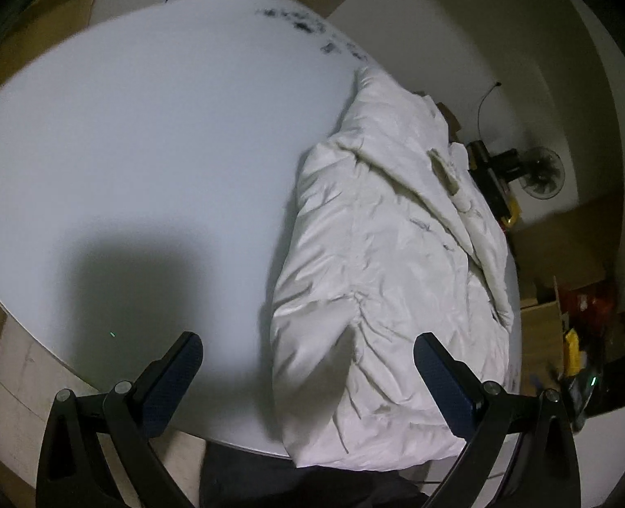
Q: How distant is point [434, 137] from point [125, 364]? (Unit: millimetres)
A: 611 millimetres
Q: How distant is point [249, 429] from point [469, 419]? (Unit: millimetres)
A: 140 millimetres
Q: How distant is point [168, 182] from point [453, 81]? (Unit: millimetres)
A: 2028 millimetres
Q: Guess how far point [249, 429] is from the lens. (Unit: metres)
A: 0.135 metres
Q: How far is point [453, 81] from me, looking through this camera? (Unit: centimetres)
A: 129.5 centimetres
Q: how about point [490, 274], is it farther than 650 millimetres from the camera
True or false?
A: False
